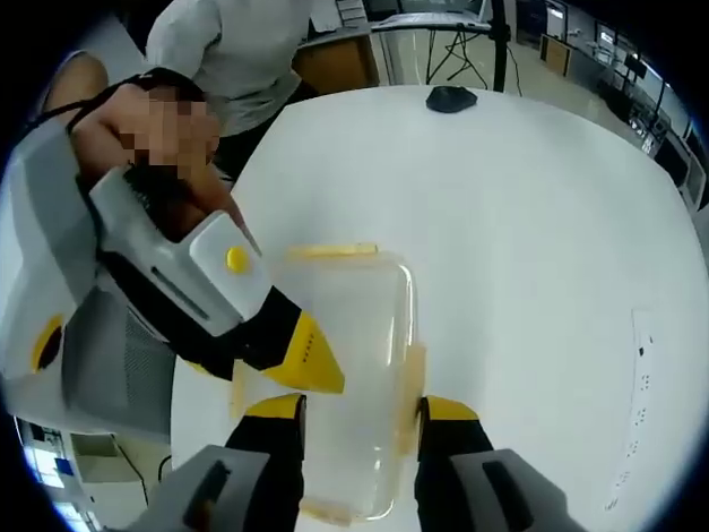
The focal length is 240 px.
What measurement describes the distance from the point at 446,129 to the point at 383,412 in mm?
366

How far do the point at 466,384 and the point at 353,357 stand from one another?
3.94 inches

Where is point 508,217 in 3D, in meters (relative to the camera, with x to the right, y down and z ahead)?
(0.164, -0.054, 0.214)

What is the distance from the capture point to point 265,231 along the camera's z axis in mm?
283

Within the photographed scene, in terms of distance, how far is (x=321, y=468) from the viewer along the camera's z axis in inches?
6.10

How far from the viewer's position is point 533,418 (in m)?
0.130

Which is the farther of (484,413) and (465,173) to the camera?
(465,173)

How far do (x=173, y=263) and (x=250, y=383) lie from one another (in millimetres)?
203

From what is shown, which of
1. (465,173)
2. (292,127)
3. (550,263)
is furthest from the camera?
(292,127)

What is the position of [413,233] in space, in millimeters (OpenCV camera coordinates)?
(58, -32, 231)

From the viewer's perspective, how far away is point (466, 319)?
0.185 metres

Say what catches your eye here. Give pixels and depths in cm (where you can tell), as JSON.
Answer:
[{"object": "white shirt", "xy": [253, 37]}, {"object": "black mouse", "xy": [452, 97], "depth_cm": 29.8}]

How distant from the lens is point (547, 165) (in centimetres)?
23.1

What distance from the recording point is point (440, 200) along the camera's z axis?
242 millimetres

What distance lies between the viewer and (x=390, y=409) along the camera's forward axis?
168mm

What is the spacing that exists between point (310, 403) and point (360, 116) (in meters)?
0.421

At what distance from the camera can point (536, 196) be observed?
0.216m

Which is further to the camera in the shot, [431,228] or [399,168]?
[399,168]
